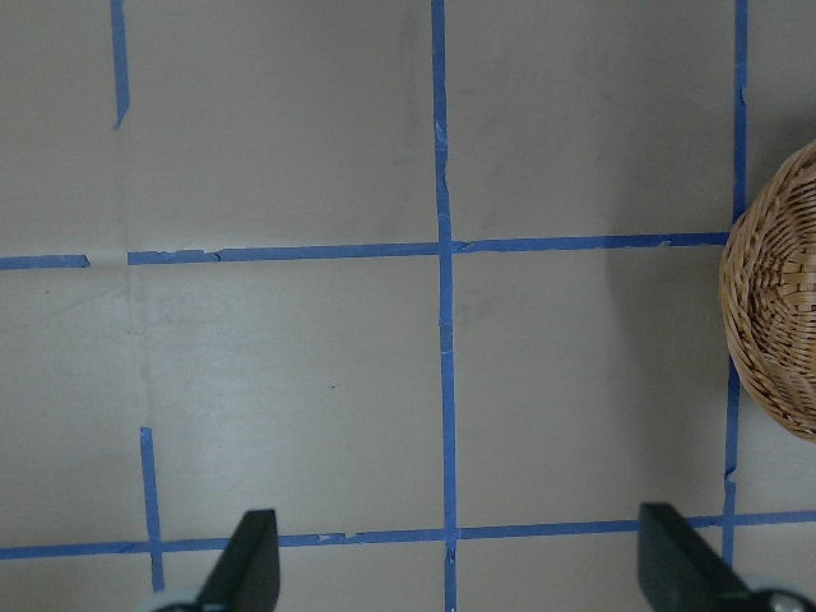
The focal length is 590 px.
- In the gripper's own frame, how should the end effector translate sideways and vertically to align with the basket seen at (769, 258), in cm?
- 26.5cm right / 6.1cm up
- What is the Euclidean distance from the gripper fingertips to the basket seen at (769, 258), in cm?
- 41.1cm
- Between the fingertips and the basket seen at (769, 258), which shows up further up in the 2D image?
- the basket seen at (769, 258)
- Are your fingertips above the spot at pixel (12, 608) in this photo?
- yes
